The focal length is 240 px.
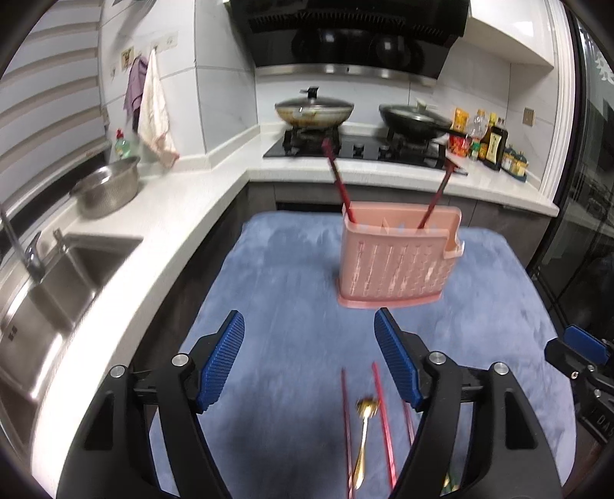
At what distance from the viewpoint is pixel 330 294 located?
0.39 m

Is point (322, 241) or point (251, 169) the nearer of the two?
point (322, 241)

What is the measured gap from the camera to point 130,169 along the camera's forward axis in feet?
1.71

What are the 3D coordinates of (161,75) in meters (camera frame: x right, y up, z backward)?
(-0.474, 0.565, -0.495)

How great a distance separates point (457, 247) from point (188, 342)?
437mm

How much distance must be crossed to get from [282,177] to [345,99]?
675 millimetres

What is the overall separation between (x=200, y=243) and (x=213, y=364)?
0.45 meters

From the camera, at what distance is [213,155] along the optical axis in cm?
70.6

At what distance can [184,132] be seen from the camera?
633 millimetres

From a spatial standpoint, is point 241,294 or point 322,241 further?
point 322,241

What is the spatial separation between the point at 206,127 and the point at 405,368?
81.7 cm

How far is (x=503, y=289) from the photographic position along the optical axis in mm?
363

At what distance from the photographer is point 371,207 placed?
1.058 feet

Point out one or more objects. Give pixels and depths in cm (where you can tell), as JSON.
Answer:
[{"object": "white L-shaped counter", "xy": [160, 214], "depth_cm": 48.6}, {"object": "blue mat", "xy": [283, 299], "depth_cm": 37.7}, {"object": "steel colander", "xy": [106, 185]}, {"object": "pink slotted utensil holder", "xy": [397, 258], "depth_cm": 29.6}, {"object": "sink", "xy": [50, 284]}, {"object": "gold spoon", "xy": [363, 433], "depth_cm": 21.1}]

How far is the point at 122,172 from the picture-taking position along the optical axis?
0.49 metres

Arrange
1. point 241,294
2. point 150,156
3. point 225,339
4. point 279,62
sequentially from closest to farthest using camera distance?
point 225,339 → point 241,294 → point 150,156 → point 279,62

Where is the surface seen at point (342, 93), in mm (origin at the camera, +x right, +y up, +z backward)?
(174, 783, -993)

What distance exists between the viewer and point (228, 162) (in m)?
0.76
